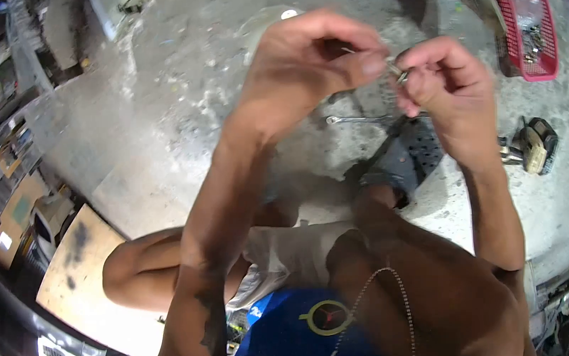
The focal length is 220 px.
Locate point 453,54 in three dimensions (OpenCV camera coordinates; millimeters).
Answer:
(121, -89, 102)

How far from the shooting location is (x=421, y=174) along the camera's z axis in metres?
0.354

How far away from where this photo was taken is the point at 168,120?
0.490m

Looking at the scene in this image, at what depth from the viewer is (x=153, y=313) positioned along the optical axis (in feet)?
0.862

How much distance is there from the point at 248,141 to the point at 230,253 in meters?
0.159

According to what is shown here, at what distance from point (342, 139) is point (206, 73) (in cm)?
30.2

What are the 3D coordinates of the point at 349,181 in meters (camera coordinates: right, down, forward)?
(0.155, 0.008, 0.511)

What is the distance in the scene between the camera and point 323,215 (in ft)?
1.940

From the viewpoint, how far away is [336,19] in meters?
0.116

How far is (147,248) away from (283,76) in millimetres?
375

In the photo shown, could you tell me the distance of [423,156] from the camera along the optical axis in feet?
1.066

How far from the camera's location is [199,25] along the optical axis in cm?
30.2

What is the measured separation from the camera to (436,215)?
1.542 feet

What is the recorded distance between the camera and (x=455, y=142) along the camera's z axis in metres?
0.128

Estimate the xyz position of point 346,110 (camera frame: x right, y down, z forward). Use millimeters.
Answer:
(110, -120, 365)
